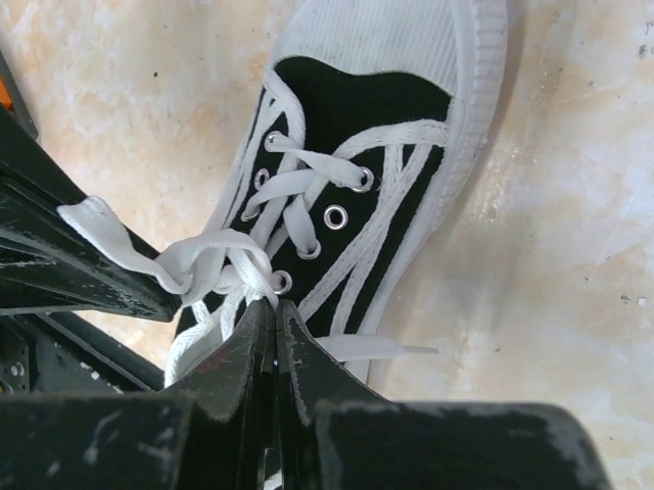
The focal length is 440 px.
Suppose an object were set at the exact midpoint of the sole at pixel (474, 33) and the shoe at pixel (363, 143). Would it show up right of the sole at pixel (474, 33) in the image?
No
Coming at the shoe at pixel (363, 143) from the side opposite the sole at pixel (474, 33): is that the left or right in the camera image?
Left
